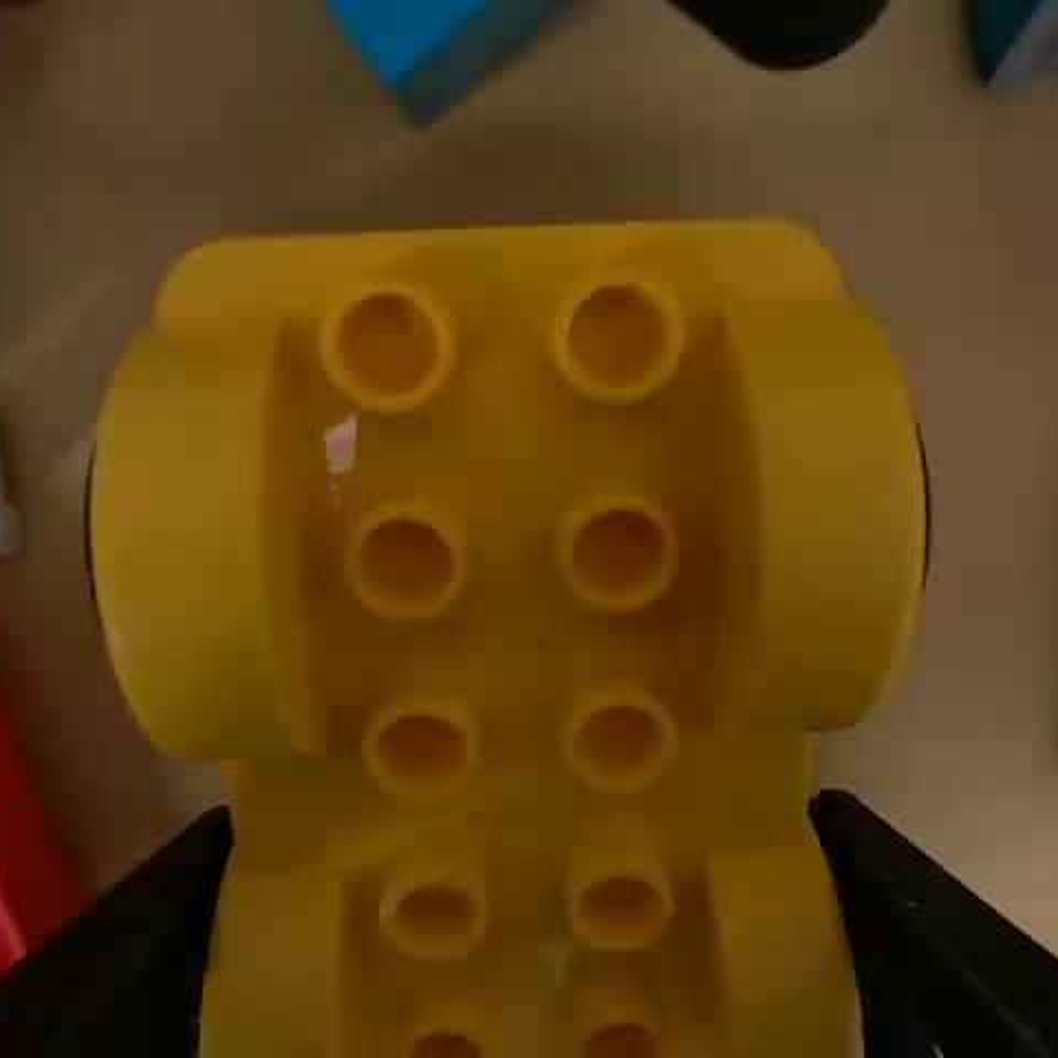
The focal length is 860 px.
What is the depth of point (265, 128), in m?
0.078
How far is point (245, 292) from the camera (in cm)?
6.2
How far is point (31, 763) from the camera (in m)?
0.096
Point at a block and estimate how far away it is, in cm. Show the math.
Location: (503, 508)
Edges: (106, 639), (904, 639)
Apparent span = 904 − 106 = 798 px
Actual span ≈ 5.3 cm
Depth = focal length × actual span ÷ apparent span = 860 × 5.3 ÷ 798 = 5.7 cm
